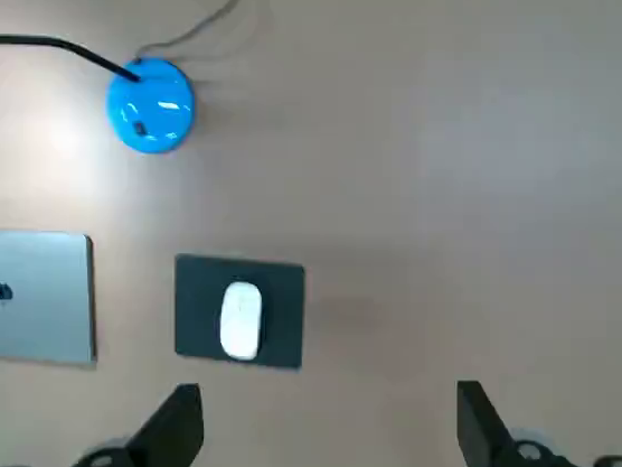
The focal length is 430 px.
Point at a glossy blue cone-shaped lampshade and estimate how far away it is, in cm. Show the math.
Pixel: (150, 110)
Edges: (151, 58), (151, 152)
Size in the image = 152 - 58 = 94 px
True size ≈ 13.6 cm
Depth = focal length · true size / size in the image = 430 · 13.6 / 94 = 62.2 cm
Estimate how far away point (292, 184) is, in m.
0.63
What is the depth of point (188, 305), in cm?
66.9
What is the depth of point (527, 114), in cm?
56.8
